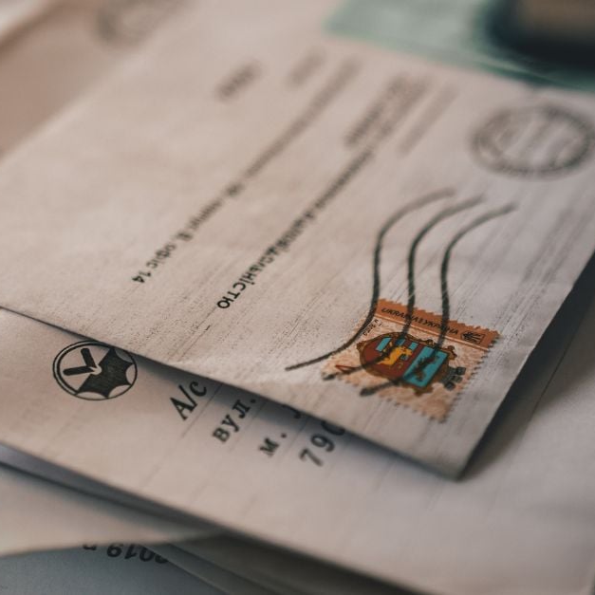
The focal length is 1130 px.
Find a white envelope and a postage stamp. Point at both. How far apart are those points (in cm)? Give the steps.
White envelope: at (367, 487), depth ≈ 17.9 cm
Postage stamp: at (412, 359), depth ≈ 19.1 cm
Gap across the image ≈ 2.1 cm
Depth gap = 19.1 - 17.9 = 1.2 cm
Total distance = sqrt(gap across the image^2 + depth gap^2) = sqrt(2.1^2 + 1.2^2) = 2.4 cm
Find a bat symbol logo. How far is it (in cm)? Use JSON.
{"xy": [94, 370], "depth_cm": 19.2}
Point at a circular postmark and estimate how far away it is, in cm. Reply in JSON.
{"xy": [535, 140], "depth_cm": 23.8}
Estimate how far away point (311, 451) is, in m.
0.184
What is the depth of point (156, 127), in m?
0.240
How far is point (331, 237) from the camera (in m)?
0.215
